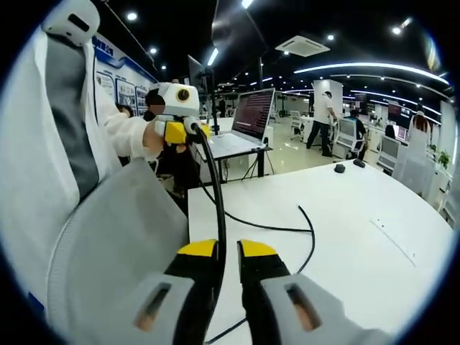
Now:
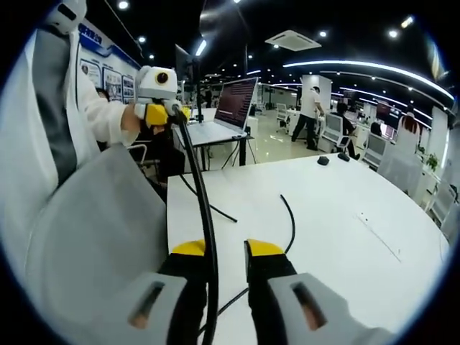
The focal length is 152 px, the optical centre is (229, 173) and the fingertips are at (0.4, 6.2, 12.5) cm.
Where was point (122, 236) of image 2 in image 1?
[145, 249]
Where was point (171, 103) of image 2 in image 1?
[190, 122]
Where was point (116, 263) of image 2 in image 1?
[138, 275]
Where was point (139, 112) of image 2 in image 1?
[159, 129]
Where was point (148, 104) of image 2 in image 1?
[167, 122]
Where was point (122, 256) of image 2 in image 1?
[144, 269]
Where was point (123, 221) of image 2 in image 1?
[146, 234]
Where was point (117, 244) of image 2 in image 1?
[140, 257]
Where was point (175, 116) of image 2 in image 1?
[195, 134]
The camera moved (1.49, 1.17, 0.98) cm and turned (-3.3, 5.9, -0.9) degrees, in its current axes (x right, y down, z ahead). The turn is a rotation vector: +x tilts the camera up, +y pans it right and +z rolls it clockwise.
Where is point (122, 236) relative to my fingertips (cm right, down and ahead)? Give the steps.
Same point in image 1: (145, 249)
Lens distortion: too large to triangulate
Depth by eye ≈ 23.2 cm
Right of the camera ≈ -21.8 cm
Down from the camera ≈ 12.8 cm
Offset = (right, down, depth) - fingertips = (-21.8, 12.8, 23.2) - (0.4, 6.2, 12.5) = (-22.2, 6.6, 10.7) cm
Between the fingers? no
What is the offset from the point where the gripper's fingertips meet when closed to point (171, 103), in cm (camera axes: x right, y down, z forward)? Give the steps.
Same point in image 1: (190, 122)
Lens distortion: too large to triangulate
Depth by eye ≈ 16.7 cm
Right of the camera ≈ -7.3 cm
Down from the camera ≈ -8.8 cm
Offset = (right, down, depth) - fingertips = (-7.3, -8.8, 16.7) - (0.4, 6.2, 12.5) = (-7.7, -15.0, 4.2) cm
Between the fingers? no
